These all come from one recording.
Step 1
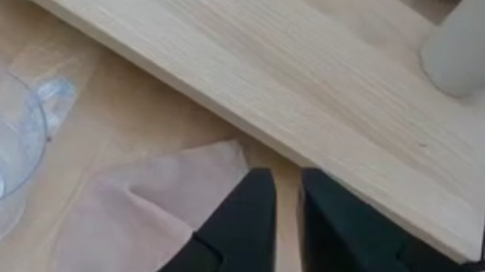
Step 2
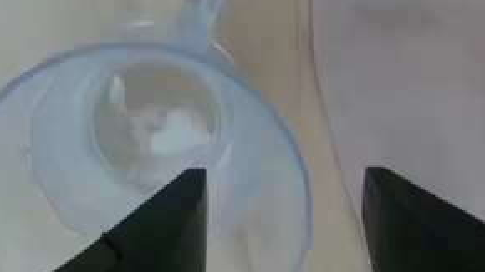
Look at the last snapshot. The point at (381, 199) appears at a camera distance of 9.3 cm.
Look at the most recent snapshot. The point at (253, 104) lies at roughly 18.9 cm from the camera.
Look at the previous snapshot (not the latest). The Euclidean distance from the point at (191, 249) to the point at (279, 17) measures 34.3 cm.
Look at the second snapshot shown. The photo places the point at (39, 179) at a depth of 19.1 cm.
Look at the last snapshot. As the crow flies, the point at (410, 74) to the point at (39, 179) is 13.3 cm.
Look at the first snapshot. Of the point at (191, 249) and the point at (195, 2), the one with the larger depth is the point at (195, 2).
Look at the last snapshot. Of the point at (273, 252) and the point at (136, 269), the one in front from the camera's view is the point at (136, 269).
